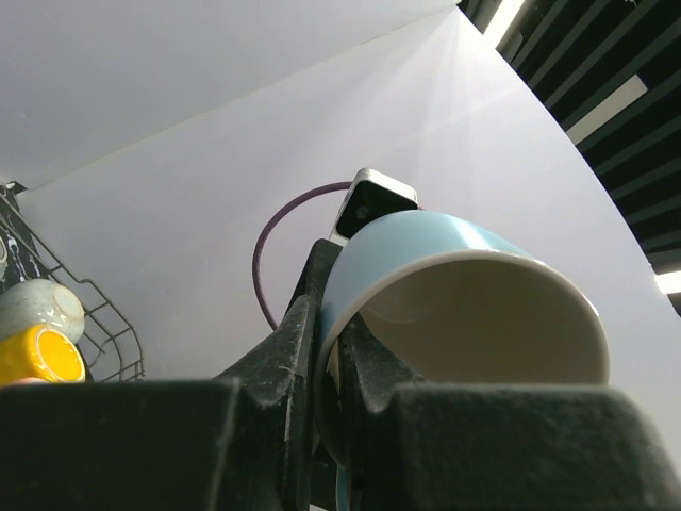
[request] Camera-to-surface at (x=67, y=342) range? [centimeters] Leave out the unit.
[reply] 45.4
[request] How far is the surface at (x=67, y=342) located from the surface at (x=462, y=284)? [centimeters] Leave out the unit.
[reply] 45.5
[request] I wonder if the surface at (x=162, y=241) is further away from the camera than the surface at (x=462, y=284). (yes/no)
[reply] yes
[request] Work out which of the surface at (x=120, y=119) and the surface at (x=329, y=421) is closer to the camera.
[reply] surface at (x=329, y=421)
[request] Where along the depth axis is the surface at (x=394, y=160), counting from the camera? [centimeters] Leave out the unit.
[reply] 80.7
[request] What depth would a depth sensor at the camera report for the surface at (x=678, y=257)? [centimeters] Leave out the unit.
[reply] 235.9
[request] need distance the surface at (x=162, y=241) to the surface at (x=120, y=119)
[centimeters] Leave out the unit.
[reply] 22.9
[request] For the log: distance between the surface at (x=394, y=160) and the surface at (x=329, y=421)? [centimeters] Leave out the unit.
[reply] 73.4
